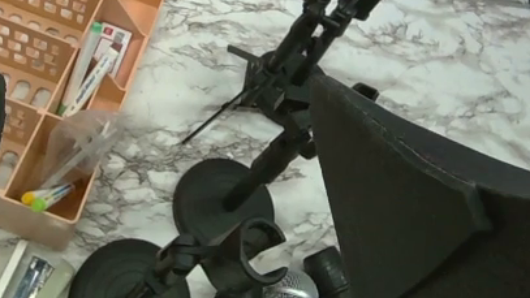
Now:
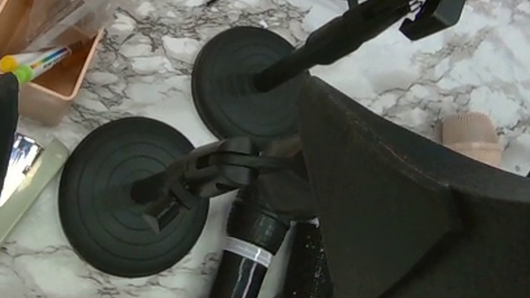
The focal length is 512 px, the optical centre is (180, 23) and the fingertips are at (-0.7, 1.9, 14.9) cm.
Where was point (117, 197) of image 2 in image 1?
out of view
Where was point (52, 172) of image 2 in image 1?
[61, 288]
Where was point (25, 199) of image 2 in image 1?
out of view
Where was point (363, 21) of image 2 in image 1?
[281, 149]
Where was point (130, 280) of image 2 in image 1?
out of view
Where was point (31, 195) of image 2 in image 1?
out of view
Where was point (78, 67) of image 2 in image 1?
[80, 198]
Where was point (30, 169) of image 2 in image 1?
[43, 286]
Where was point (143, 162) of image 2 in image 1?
[134, 275]
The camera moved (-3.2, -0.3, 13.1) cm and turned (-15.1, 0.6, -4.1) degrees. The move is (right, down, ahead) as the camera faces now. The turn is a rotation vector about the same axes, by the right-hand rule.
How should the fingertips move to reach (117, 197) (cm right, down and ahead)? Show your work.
In image 1: out of view, so can't triangulate
Depth by eye ≈ 36.1 cm
Right of the camera = (x - centre x) · depth / focal length = (117 - 180) · 36.1 / 512 = -4.4 cm
Down from the camera = (y - centre y) · depth / focal length = (197 - 23) · 36.1 / 512 = 12.3 cm
Offset = (right, down, depth) - fingertips = (-4.4, 12.3, 36.1) - (-0.7, 1.9, 14.9) = (-3.7, 10.4, 21.2) cm
Would the fingertips close on that exact spot? no
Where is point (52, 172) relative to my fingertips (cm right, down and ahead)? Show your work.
In image 1: (61, 288)
Lens distortion: small
Without the rotation = (61, 288) rotated by (15.1, -0.6, 4.1) degrees = (54, 127)
Parallax in y = 127 - 172 = -45 px
Pixels from centre = 127 - 23 = 104 px
Depth = (focal length · move down - pixels from centre · move ahead) / parallax = (512 · (-0.3) - 104 · 13.1) / (-45) = (-153.6 - 1362.4) / (-45) = -1516 / (-45) = 33.7 cm
Right of the camera = (x - centre x) · depth / focal length = (52 - 180) · 33.7 / 512 = -8.4 cm
Down from the camera = (y - centre y) · depth / focal length = (172 - 23) · 33.7 / 512 = 9.8 cm
Offset = (right, down, depth) - fingertips = (-8.4, 9.8, 33.7) - (-0.7, 1.9, 14.9) = (-7.7, 7.9, 18.8) cm
Would the fingertips close on that exact spot? no
